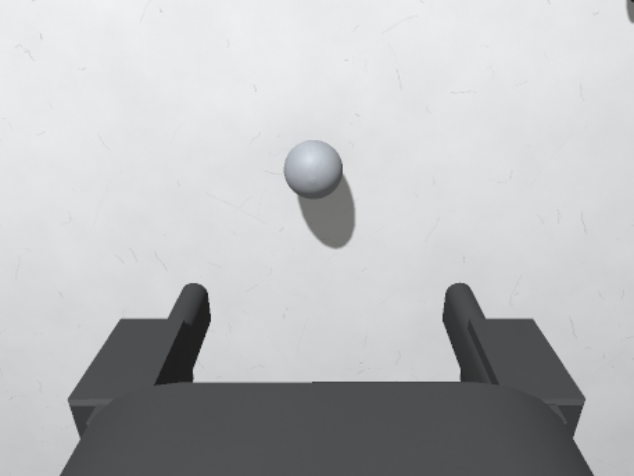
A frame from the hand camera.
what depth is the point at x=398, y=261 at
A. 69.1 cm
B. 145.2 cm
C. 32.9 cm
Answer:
C
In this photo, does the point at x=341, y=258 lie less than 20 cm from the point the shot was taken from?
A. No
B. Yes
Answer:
A
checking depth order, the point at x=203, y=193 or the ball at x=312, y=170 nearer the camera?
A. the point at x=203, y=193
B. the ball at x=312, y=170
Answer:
B
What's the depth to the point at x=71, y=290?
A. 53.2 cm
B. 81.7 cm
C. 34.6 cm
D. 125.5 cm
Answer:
C
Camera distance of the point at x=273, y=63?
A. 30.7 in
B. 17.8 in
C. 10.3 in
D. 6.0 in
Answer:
C
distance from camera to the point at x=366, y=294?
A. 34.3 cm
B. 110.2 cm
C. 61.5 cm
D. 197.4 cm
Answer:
A
